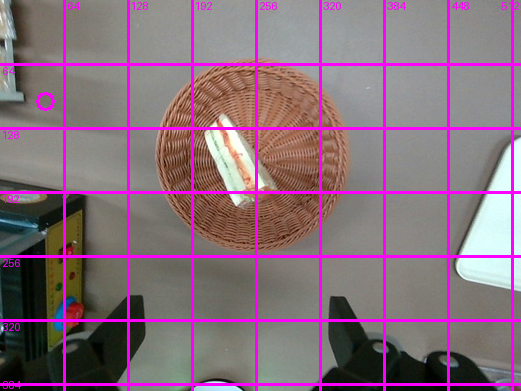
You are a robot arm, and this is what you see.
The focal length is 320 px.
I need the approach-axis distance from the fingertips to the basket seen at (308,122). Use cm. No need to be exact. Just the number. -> 36
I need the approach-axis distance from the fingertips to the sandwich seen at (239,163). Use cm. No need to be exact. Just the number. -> 29
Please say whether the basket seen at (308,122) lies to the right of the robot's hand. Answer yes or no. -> yes
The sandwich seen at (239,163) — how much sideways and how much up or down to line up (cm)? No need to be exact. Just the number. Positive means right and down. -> [-2, -6]
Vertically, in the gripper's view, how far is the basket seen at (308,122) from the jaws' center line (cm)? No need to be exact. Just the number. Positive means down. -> -12
